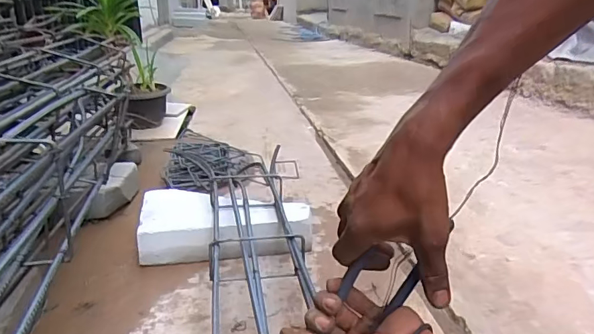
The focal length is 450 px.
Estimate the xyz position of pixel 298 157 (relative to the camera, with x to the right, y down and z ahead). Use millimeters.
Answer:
(6, -30, 1504)

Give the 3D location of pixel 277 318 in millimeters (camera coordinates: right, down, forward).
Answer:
(-31, 247, 742)

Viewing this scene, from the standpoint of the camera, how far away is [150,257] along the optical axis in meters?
0.889

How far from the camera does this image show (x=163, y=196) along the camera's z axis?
3.294 ft

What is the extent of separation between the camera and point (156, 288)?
82.8 cm

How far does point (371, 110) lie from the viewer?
2.236 m

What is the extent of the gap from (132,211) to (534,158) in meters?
1.295

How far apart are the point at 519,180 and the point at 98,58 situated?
129.2 centimetres

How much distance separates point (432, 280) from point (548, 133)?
6.295 ft

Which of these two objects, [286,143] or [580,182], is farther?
[286,143]

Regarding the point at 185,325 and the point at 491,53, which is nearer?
the point at 491,53

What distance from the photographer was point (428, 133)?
33.2 cm

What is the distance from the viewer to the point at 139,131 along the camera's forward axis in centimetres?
174.6

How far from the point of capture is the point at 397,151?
1.128 feet

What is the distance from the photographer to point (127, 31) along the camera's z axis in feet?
5.913

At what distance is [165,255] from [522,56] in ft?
2.470

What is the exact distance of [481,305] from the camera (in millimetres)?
786

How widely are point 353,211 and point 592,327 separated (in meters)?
0.603

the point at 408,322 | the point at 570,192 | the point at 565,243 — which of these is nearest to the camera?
the point at 408,322

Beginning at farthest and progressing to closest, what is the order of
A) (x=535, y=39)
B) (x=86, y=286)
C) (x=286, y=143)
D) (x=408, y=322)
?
(x=286, y=143) > (x=86, y=286) > (x=408, y=322) > (x=535, y=39)

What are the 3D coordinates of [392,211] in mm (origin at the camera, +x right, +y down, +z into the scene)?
(72, 34, 344)

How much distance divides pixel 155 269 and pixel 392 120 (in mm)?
1484
